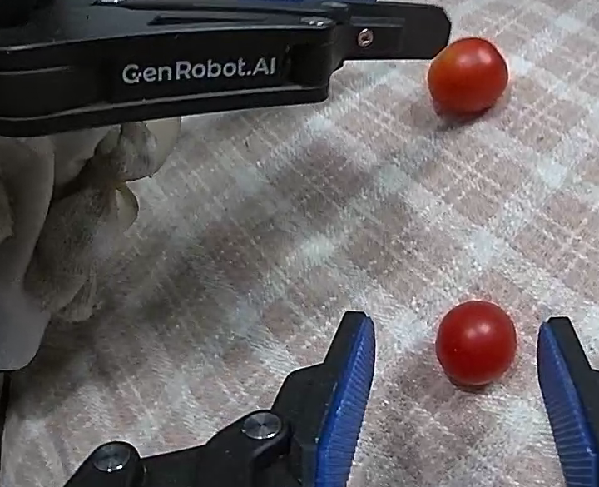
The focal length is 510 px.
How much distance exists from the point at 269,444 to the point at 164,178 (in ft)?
0.63

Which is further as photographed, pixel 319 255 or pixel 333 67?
pixel 319 255

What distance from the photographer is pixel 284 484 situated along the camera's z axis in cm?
7.2

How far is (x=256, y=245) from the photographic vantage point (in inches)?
8.12

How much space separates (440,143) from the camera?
19.7 centimetres

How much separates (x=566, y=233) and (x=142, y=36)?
0.473 ft

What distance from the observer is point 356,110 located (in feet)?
0.73

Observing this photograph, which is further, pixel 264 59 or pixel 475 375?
pixel 475 375

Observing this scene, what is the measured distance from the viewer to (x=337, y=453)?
83 millimetres

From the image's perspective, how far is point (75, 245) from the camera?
15.9 cm

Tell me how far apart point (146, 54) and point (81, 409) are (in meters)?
0.16

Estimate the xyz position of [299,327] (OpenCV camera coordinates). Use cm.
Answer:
(-0.1, 2.9, 18.1)

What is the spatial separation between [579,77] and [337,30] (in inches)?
5.15

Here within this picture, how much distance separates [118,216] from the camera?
17.3cm

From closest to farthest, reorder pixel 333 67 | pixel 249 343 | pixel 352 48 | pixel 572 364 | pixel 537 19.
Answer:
pixel 572 364 → pixel 333 67 → pixel 352 48 → pixel 249 343 → pixel 537 19

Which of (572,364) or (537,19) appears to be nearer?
(572,364)

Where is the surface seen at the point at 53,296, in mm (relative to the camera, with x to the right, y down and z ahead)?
(-89, 20, 168)

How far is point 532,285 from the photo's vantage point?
0.509 feet

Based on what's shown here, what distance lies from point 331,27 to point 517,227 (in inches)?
3.92

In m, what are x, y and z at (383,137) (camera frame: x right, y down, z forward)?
(0.034, -0.044, 0.210)

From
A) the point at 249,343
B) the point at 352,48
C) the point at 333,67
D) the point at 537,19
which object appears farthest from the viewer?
the point at 537,19

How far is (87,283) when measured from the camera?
0.572 feet

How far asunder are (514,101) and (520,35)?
0.140 ft
